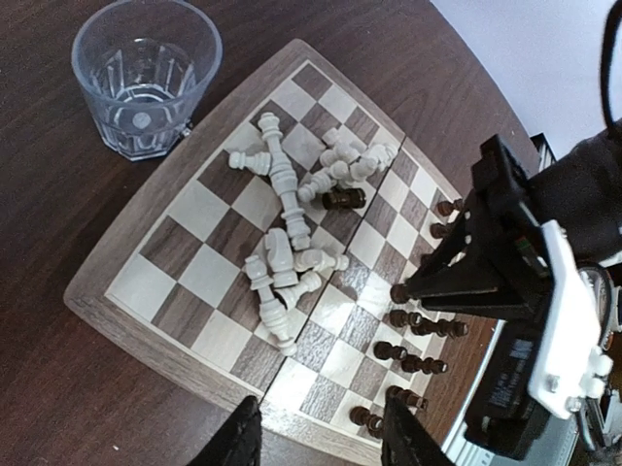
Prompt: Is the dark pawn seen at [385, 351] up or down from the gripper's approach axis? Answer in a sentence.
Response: In gripper coordinates, pointing straight at the dark pawn seen at [385, 351] requires the gripper to move down.

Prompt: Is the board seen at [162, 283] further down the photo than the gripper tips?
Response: No.

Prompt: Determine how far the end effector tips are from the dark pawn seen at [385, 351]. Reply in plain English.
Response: Straight-line range from the fingertips to the dark pawn seen at [385, 351]: 16.1 cm.

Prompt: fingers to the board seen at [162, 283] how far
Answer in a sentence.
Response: Distance from the claw tips to the board is estimated at 13.6 cm.

